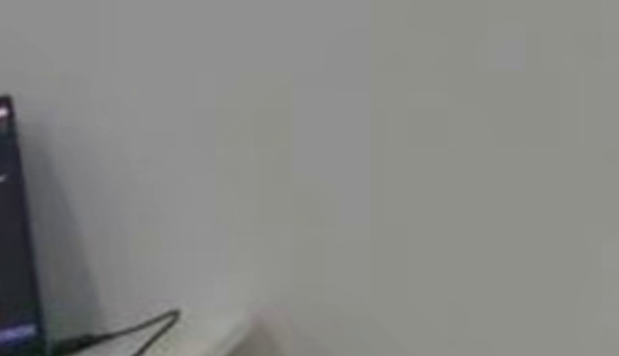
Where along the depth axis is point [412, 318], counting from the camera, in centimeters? In camera coordinates, point [412, 318] has a depth of 73.7cm.
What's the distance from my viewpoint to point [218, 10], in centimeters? From where the picture was taken, point [218, 10] is about 77.2cm away.
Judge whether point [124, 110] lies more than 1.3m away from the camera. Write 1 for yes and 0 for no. 0
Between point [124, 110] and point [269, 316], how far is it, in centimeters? As the crow flies, point [269, 316] to point [124, 110] is 24.2cm.
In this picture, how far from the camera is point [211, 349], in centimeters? Along the camera's viewing axis, point [211, 349] is 69.3cm out.
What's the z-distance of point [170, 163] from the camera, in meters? The range from the camera to point [170, 163] is 0.801m.
